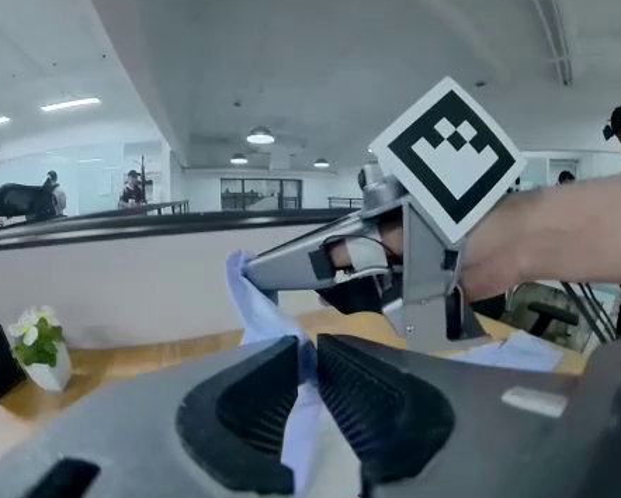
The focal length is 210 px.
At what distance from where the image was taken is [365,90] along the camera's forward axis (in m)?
3.906

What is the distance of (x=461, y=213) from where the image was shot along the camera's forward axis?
89 millimetres

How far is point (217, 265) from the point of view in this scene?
0.413 m

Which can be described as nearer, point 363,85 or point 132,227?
point 132,227

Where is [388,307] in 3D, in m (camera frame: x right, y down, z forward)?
(0.051, 0.039, 0.134)

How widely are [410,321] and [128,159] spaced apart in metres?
5.326

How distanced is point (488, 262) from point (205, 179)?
665.0 cm

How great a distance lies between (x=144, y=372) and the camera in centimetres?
29.8

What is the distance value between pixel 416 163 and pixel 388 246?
0.047m

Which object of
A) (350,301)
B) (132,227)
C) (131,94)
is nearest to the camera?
(350,301)

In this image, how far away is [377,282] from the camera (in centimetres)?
15.6

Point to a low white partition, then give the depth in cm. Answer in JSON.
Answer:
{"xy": [127, 284], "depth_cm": 33.2}

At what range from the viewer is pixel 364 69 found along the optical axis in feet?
10.382

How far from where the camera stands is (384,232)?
11.4 centimetres

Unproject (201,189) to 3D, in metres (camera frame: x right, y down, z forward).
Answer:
(-3.184, -1.725, 5.602)

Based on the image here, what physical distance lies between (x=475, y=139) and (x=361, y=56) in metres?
4.292

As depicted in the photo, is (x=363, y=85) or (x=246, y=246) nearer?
(x=246, y=246)

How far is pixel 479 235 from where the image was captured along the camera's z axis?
0.103m
